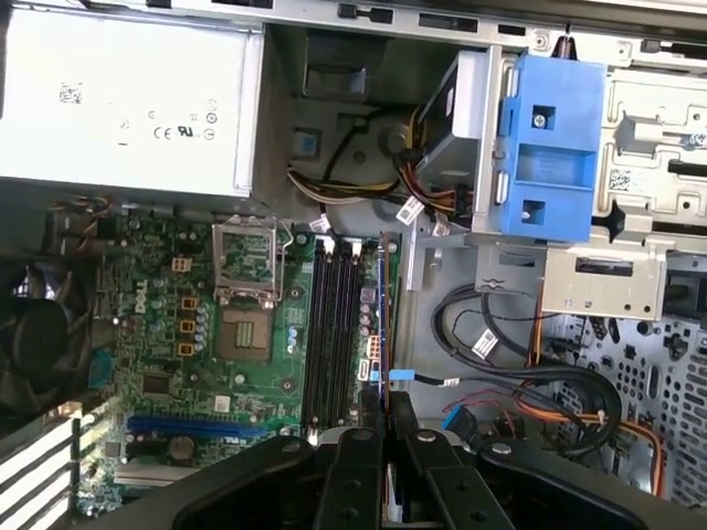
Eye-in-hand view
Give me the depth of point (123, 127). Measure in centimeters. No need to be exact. Point (123, 127) sits about 20 cm away.
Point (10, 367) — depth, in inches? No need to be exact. It's 9 in away.
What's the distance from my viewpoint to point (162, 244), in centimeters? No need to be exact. 34 cm, roughly.
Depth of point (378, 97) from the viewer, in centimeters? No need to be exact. I'd say 33 cm.
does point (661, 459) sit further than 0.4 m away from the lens no
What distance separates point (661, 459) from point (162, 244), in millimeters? That's roughly 363 mm.
